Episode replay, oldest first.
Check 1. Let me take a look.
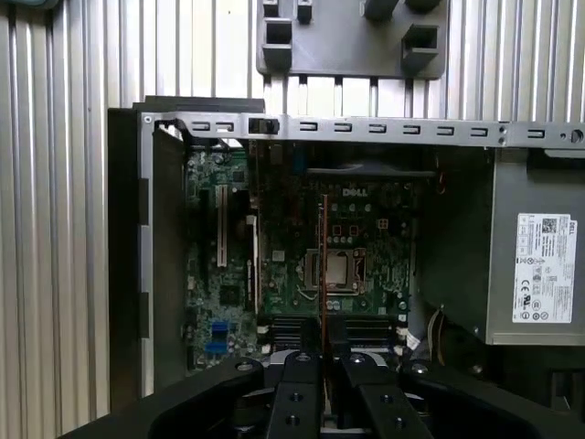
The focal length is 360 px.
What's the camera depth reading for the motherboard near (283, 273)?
The depth is 15.6 inches.

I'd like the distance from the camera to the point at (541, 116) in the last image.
It's 15.7 inches away.

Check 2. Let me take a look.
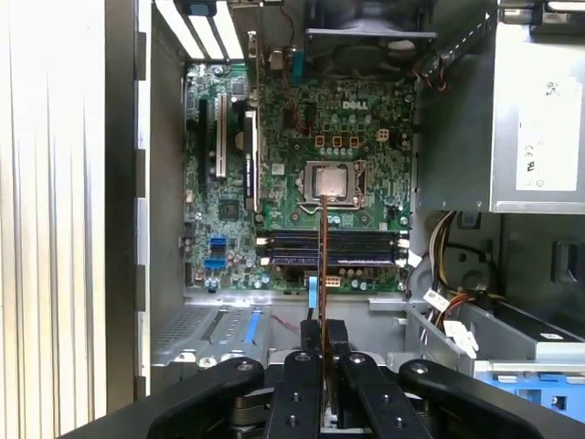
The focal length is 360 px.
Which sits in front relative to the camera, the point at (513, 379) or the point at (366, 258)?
Should be the point at (513, 379).

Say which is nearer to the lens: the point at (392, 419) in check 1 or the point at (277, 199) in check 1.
Going with the point at (392, 419) in check 1.

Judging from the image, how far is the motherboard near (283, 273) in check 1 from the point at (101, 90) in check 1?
About 11.2 inches, straight-line.

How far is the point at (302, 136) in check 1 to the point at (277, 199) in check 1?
Approximately 6.5 inches.

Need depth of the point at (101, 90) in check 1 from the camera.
It's about 15.5 inches away.

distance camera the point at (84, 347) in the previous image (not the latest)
Roughly 16.2 inches from the viewpoint.

